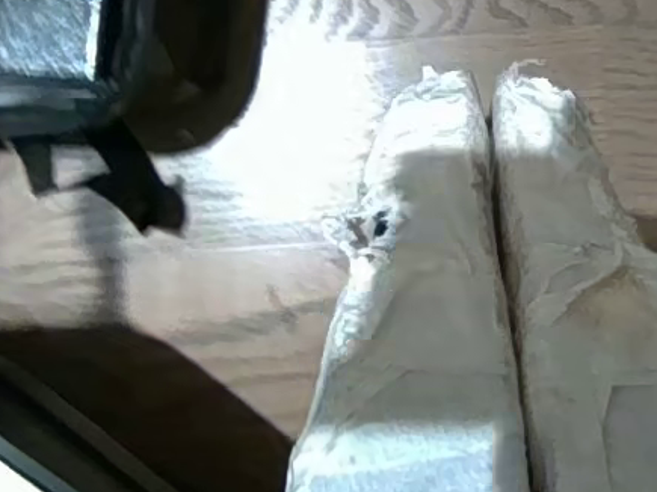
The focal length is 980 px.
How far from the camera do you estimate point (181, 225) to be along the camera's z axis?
0.662 m

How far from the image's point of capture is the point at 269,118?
64.9 centimetres

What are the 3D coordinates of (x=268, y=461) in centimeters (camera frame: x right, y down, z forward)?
(-3.9, 14.3, 67.2)

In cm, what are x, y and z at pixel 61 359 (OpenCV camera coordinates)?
(-17.8, 7.6, 67.9)

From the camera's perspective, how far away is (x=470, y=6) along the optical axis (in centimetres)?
62.5

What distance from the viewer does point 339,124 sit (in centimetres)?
64.3

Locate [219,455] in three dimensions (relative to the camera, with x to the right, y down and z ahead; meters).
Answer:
(-0.071, 0.139, 0.673)

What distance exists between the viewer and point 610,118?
625 mm

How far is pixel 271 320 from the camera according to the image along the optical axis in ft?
2.166

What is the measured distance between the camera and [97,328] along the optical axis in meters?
0.675

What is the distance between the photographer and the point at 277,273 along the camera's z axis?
2.156 ft

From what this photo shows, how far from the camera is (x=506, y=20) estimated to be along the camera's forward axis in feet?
2.045
